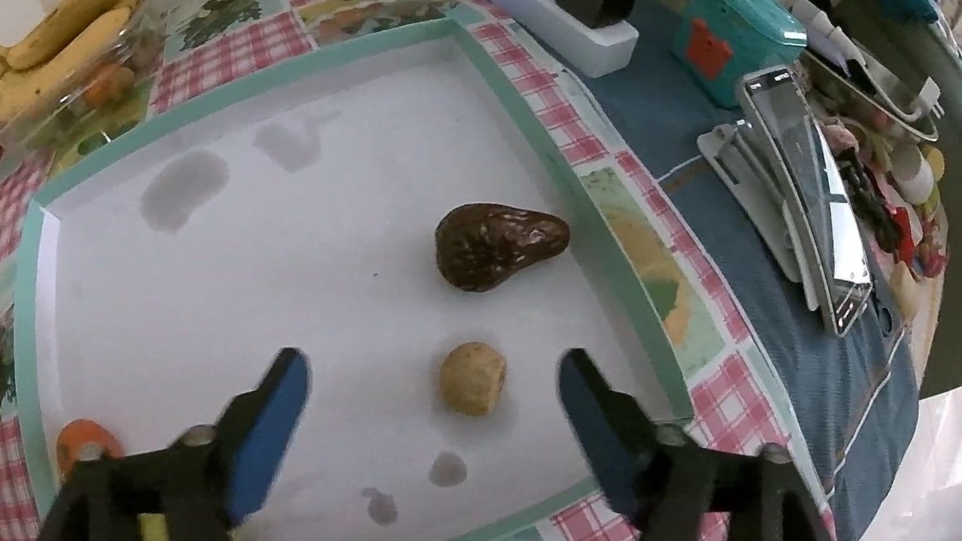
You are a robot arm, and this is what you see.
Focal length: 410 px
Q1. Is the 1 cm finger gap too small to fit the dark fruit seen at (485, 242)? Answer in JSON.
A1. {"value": true}

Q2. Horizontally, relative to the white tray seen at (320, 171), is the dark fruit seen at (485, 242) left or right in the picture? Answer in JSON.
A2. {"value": "right"}

